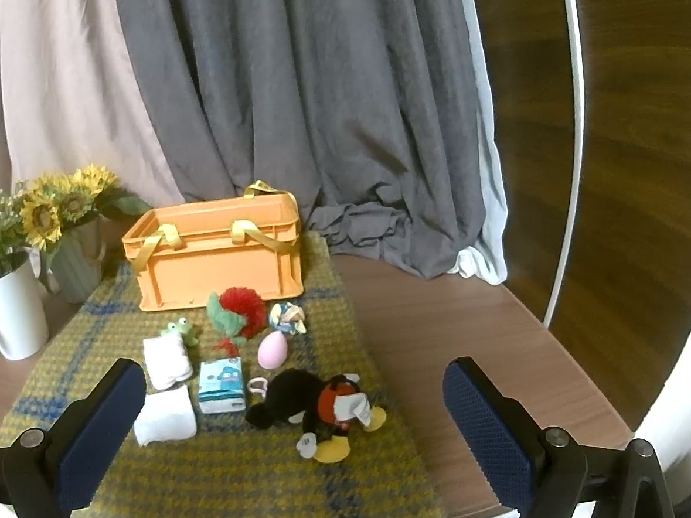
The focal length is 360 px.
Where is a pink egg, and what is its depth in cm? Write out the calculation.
Location: (272, 352)
Opposite edges: (272, 332), (272, 370)
Apparent size = 370 − 332 = 38 px
True size ≈ 5.0 cm
Distance from the camera = focal length × true size / apparent size = 360 × 5.0 / 38 = 47.4 cm
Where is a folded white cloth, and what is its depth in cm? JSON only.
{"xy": [166, 416], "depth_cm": 36.9}
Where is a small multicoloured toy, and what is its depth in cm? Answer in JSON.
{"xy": [287, 318], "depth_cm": 52.3}
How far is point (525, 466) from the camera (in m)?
0.06
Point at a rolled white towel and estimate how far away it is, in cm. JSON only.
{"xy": [169, 361], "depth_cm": 41.9}
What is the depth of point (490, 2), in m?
0.46
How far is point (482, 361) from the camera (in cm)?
42.7
